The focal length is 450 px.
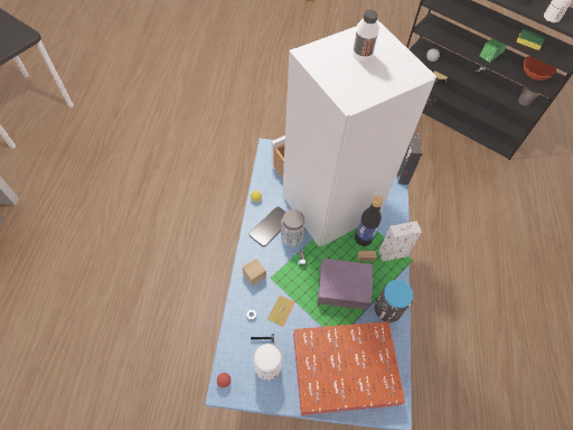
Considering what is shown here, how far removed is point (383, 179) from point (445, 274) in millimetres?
1037

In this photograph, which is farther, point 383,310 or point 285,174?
point 285,174

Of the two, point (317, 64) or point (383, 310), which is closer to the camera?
point (317, 64)

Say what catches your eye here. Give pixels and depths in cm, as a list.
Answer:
- can (268, 361): 117.2 cm
- bottle (366, 37): 99.6 cm
- box (345, 283): 134.5 cm

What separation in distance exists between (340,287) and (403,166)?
50.0 cm

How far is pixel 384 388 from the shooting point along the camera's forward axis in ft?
3.930

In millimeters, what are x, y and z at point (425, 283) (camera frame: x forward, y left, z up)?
(2122, -660, -325)

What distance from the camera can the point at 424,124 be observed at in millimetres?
2649

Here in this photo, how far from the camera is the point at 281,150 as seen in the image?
1546 mm

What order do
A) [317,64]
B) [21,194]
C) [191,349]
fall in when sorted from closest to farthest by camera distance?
[317,64] < [191,349] < [21,194]

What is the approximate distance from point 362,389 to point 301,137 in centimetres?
68.9

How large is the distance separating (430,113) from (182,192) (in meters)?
1.500

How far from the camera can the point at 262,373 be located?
1.187 m

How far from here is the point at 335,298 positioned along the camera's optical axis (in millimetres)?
1320

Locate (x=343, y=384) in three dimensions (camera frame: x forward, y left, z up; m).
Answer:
(1.199, -0.151, -0.452)

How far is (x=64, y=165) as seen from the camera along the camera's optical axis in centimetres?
240.7

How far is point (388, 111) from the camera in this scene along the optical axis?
103.3cm

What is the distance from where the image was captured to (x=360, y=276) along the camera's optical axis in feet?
4.462
